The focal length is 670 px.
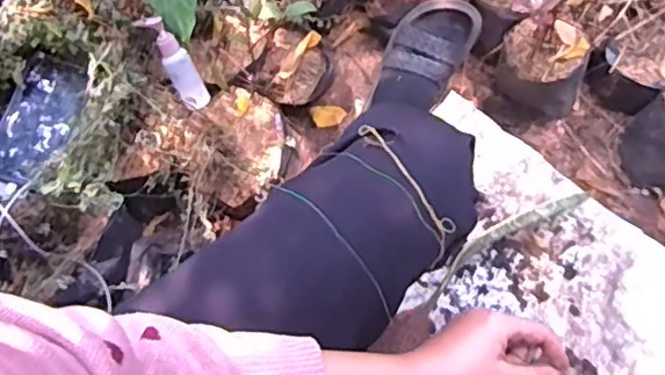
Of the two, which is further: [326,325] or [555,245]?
[555,245]

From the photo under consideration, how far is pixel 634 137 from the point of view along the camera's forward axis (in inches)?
36.51

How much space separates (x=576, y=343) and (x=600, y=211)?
0.583 ft

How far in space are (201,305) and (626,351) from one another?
1.981 feet

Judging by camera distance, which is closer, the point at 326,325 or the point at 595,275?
the point at 326,325

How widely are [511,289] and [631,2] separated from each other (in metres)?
0.422

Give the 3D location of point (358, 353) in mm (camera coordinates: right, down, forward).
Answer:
(18, 121, 504)

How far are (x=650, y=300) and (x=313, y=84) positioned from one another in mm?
511

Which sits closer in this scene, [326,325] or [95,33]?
[326,325]

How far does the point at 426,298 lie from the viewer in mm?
913

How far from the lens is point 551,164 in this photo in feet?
3.126

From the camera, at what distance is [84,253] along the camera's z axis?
2.531ft

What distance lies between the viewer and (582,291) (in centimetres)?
92.0

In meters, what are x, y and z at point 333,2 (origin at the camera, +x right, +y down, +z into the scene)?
(0.001, -0.268, 0.951)

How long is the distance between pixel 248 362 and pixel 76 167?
364mm

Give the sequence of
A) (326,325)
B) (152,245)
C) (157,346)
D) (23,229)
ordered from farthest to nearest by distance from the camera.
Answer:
(152,245) → (23,229) → (326,325) → (157,346)

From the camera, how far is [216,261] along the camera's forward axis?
503 millimetres

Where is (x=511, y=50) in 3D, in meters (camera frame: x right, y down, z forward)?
(0.237, -0.184, 0.891)

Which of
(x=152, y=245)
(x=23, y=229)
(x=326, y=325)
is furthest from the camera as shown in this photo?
(x=152, y=245)

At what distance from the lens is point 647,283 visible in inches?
34.95

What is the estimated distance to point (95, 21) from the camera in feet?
2.471

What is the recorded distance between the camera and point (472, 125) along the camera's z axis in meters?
0.961

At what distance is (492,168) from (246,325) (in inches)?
22.05
